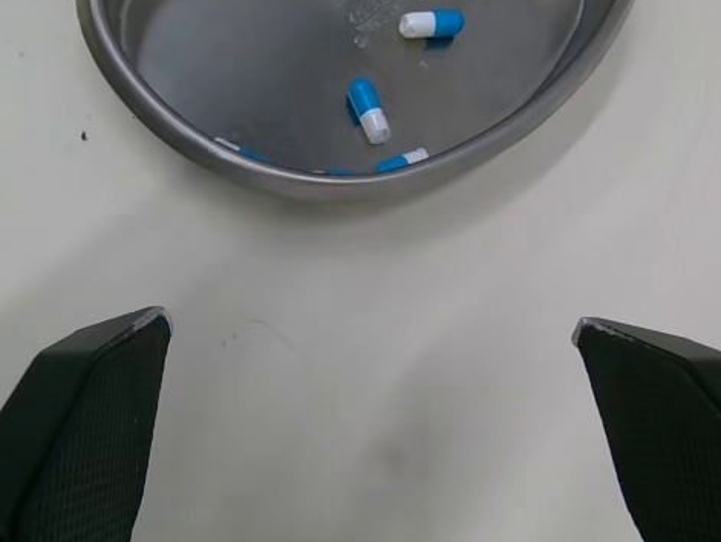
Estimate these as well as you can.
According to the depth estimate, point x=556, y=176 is 182 millimeters from the camera.
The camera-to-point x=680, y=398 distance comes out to 74 millimeters.
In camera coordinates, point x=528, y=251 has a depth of 172 millimeters.
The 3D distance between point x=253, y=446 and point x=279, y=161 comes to 75 millimeters.
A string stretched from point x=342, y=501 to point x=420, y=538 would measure 21 millimeters.
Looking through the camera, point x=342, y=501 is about 143 millimeters away.
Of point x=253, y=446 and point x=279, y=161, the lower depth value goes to point x=253, y=446.
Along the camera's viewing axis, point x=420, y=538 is 144 millimeters out.
